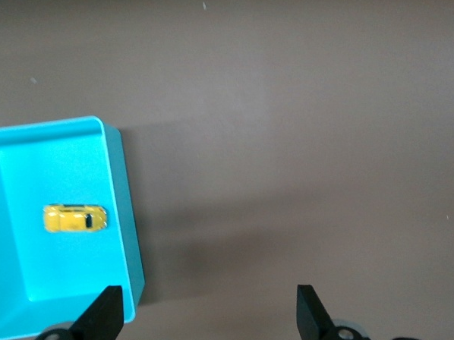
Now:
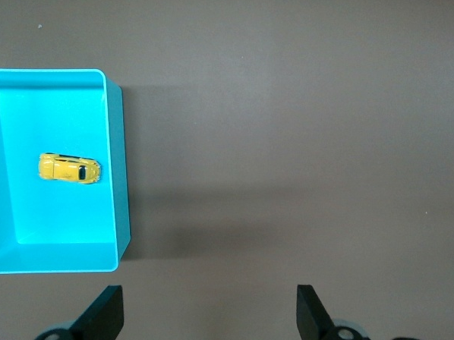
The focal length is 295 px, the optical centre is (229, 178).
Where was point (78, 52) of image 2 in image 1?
[73, 101]
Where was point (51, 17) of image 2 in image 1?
[44, 71]
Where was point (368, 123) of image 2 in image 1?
[372, 133]
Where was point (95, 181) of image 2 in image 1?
[102, 228]
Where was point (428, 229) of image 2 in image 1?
[452, 233]
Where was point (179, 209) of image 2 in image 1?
[191, 244]
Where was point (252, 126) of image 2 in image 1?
[255, 151]
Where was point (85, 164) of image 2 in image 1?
[91, 211]
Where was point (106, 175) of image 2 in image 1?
[113, 220]
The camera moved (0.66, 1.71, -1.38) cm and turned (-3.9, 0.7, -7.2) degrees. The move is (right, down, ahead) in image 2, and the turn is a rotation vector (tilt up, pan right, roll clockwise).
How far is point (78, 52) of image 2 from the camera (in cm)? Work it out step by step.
Match in image 1: (73, 101)
Lens distortion: small
Without the rotation = (73, 101) rotated by (3.9, -0.7, 7.2) degrees = (77, 59)
Disparity in y = 59 - 52 = 7 px, too small to triangulate
Depth by eye ≈ 50.7 cm
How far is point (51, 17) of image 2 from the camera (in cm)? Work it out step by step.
Match in image 1: (44, 71)
Lens distortion: small
Without the rotation = (44, 71) rotated by (3.9, -0.7, 7.2) degrees = (50, 23)
Disparity in y = 23 - 17 = 6 px, too small to triangulate
Depth by eye ≈ 49.5 cm
